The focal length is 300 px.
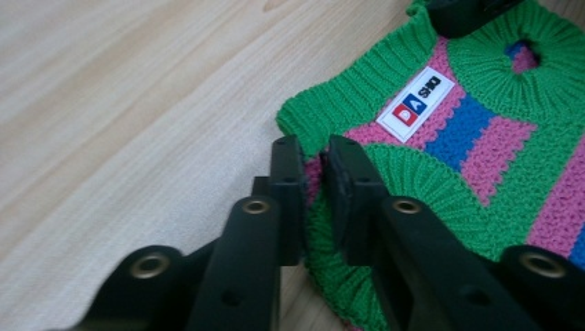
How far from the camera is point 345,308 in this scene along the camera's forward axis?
8.3 cm

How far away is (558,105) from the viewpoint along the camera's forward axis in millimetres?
109

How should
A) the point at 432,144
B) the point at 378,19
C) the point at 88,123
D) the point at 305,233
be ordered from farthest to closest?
the point at 378,19 → the point at 88,123 → the point at 432,144 → the point at 305,233

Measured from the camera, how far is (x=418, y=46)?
12.3 cm

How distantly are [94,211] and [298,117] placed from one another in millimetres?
83

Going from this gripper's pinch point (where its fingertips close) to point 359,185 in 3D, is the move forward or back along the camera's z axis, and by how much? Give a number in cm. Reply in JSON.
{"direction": "back", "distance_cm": 3.6}

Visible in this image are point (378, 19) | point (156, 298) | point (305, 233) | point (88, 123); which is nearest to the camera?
point (156, 298)

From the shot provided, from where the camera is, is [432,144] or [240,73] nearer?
[432,144]

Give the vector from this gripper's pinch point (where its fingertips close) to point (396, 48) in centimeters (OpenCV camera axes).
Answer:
(3.2, -4.9, 0.9)

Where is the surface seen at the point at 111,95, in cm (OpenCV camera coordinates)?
(-8.0, -3.1, 13.1)

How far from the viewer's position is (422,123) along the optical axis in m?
0.11

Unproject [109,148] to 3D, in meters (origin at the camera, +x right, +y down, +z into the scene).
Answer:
(-0.074, -0.007, 0.121)

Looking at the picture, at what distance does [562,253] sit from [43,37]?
0.23 m

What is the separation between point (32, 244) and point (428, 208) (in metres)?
0.13

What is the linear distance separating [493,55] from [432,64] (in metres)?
0.03

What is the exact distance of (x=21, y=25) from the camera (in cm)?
14.5

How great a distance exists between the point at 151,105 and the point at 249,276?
103 mm

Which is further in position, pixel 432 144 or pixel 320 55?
pixel 320 55

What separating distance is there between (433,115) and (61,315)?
0.14m

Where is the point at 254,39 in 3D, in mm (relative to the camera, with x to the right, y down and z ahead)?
(-19, -62, 146)

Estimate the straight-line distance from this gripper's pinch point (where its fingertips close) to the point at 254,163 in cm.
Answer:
2.7

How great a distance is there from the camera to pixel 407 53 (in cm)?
12.1

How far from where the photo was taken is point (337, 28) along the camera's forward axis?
5.90 inches

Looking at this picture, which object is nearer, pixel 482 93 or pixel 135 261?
pixel 135 261

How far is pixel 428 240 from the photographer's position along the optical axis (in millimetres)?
60

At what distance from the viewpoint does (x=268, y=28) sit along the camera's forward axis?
0.15 m

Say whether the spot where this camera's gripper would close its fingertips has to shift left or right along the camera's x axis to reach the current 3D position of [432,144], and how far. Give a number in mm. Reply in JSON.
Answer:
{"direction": "right", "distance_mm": 39}
